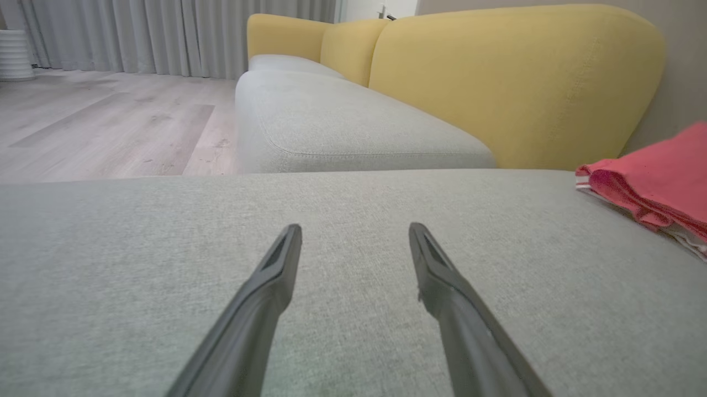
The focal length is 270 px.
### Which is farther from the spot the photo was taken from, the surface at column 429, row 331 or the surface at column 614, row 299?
The surface at column 614, row 299

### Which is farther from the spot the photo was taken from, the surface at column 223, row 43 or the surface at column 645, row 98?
The surface at column 223, row 43

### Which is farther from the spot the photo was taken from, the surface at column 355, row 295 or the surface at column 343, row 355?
The surface at column 355, row 295

